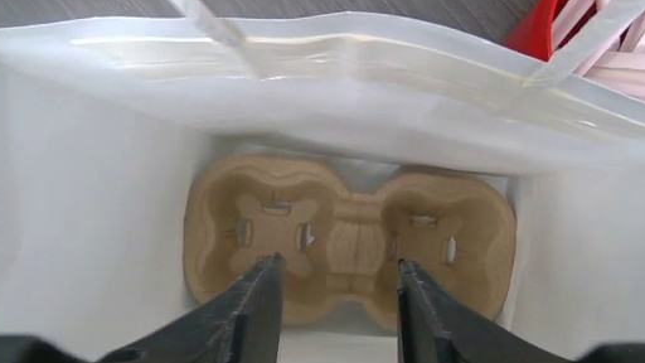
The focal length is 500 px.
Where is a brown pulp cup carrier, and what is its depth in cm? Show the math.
Position in the image: (255, 207)
Opposite edges: (185, 230), (512, 264)
Size in pixels = √((512 − 185)² + (264 − 230)²) = 329 px
True size ≈ 21.5 cm
Distance from the camera = focal length × true size / size in pixels = 500 × 21.5 / 329 = 32.7 cm
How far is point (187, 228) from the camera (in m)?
0.306
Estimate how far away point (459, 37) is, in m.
0.111
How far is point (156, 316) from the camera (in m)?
0.272
